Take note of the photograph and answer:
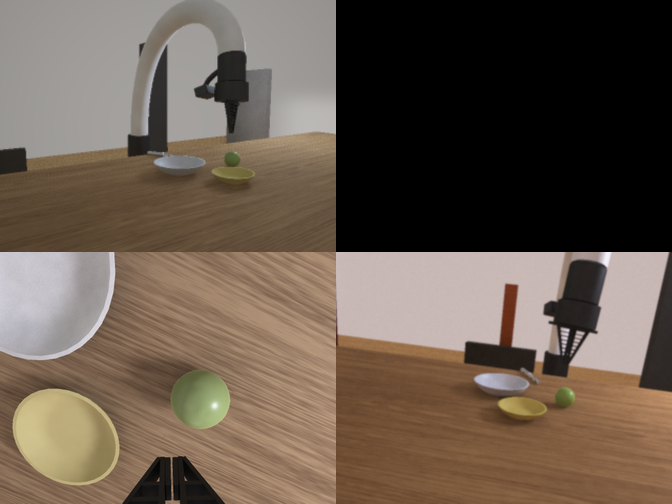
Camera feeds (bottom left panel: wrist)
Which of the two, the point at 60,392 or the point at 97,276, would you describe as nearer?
the point at 97,276

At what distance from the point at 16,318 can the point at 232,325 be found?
0.153m

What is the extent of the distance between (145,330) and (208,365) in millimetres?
52

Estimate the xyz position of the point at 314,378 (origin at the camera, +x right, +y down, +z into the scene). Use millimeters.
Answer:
(103, 1, 170)

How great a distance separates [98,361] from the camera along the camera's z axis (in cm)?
18.6

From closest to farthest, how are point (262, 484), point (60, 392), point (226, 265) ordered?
point (226, 265) → point (60, 392) → point (262, 484)

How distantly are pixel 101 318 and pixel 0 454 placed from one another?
18.2 centimetres

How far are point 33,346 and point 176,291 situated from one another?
0.348 feet

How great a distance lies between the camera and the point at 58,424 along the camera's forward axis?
0.205 meters

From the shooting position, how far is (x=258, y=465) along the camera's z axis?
0.199 m

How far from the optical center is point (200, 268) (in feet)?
0.510

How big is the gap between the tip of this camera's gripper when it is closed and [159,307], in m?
0.107

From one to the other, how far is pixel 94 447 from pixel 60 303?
120 mm

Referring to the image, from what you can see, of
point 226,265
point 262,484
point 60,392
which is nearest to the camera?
point 226,265

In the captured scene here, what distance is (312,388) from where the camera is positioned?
0.565ft

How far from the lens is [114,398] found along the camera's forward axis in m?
0.195

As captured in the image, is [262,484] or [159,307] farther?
[262,484]

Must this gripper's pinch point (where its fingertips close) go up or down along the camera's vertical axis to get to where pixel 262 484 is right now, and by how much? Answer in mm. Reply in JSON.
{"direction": "down", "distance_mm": 53}

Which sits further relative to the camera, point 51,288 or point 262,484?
point 262,484

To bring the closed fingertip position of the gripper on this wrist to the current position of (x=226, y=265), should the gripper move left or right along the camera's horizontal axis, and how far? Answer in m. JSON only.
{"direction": "right", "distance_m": 0.036}

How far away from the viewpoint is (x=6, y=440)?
223mm

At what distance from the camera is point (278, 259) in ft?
0.487

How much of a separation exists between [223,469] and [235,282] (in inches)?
5.81

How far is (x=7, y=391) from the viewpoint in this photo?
206mm

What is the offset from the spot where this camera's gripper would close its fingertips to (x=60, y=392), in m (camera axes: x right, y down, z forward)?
(-0.083, -0.026, 0.079)

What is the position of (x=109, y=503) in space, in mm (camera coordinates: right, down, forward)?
(-56, 122, 234)

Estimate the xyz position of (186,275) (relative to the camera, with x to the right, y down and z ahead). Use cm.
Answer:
(1.2, -6.7, 15.8)
